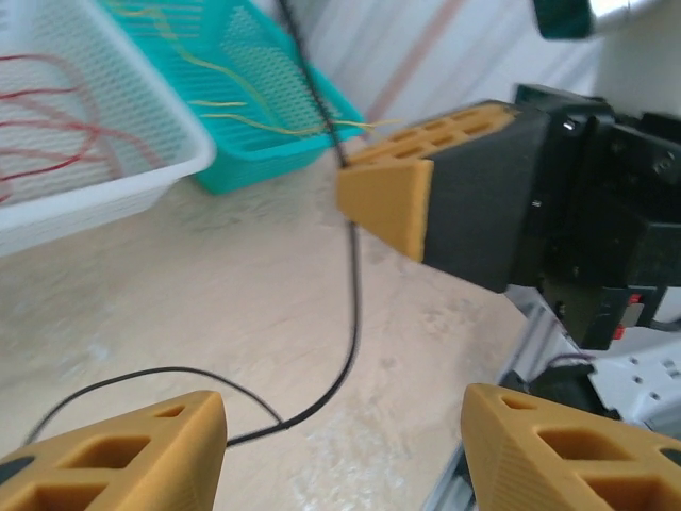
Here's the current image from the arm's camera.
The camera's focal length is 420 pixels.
Does the spot at pixel (396, 284) appear deeper in the image than the spot at pixel (405, 70)?
[A] Yes
[B] No
=> B
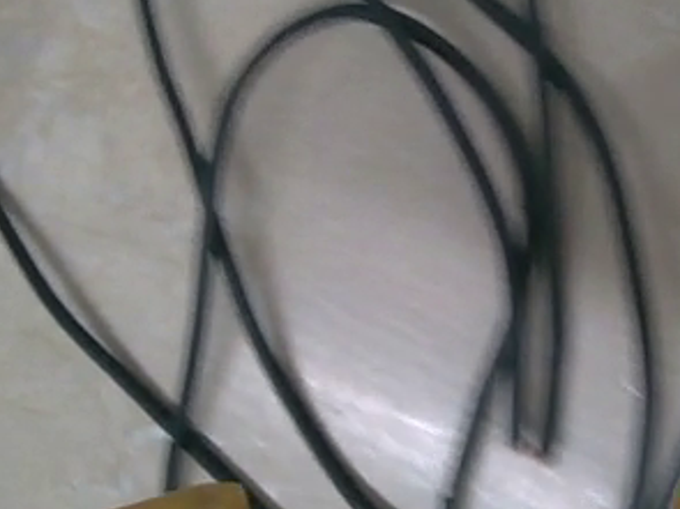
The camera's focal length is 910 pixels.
Does the spot at pixel (667, 247) appear deeper in the image than the spot at pixel (33, 457)?
[A] No
[B] Yes
=> A
